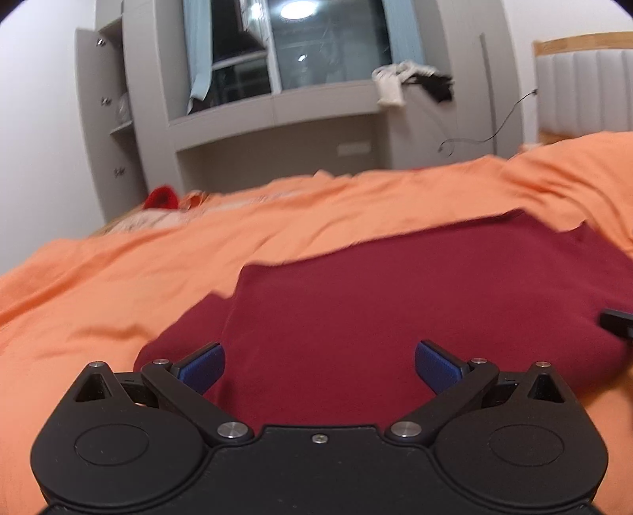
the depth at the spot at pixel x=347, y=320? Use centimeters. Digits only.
21.5
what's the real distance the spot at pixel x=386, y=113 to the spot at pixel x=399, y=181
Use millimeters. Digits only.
1295
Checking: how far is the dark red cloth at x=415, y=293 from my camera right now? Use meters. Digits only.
0.236
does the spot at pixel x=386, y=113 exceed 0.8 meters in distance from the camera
yes
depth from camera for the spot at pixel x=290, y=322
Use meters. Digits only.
0.219
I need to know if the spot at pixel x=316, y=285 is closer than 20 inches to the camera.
yes
